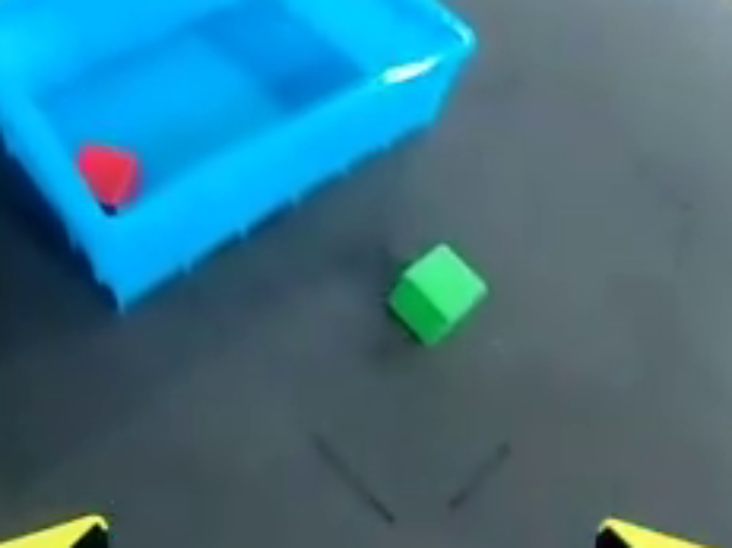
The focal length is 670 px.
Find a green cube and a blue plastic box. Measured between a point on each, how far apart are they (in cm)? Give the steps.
Green cube: pixel (435, 296), depth ≈ 29.8 cm
Blue plastic box: pixel (239, 49), depth ≈ 38.8 cm
Offset across the image ≈ 18.4 cm
Depth offset = 38.8 − 29.8 = 9.0 cm
Distance = √(offset across the image² + depth offset²) = √(18.4² + 9.0²) = 20.5 cm
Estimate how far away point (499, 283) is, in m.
0.346
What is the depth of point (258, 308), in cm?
30.8
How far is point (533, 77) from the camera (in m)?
0.443
